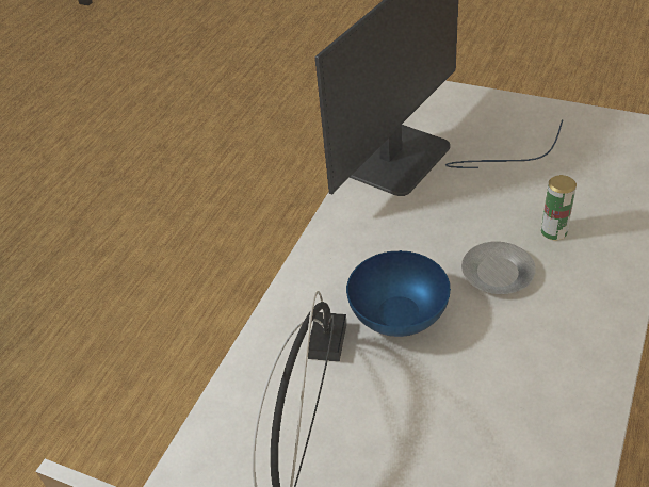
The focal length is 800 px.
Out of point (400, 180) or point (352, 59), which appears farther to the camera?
point (400, 180)

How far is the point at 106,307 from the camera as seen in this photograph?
110.09 inches

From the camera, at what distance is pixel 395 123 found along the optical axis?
5.741 feet

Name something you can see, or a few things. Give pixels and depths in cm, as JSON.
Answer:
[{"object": "monitor", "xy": [390, 81], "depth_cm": 165.9}, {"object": "can", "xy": [557, 207], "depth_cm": 154.9}, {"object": "bowl", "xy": [398, 292], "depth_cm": 154.2}]

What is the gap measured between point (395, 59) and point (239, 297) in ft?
4.402

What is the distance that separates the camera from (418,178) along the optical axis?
1.770 meters

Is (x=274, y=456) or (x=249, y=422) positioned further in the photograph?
(x=249, y=422)

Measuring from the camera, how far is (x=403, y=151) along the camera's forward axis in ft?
6.039

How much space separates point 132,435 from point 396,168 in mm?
1221

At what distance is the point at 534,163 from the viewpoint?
1.789 m

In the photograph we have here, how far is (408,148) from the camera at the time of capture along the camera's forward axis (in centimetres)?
184.7

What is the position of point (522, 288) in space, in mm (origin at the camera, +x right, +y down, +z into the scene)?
(376, 85, 1509)

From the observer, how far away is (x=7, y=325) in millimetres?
2774

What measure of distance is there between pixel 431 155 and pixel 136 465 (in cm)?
127.4

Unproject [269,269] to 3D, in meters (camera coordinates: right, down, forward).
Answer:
(-0.198, 0.092, 2.863)

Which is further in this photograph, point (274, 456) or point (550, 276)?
point (550, 276)

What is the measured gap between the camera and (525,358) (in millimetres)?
1414

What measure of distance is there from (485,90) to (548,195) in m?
0.539
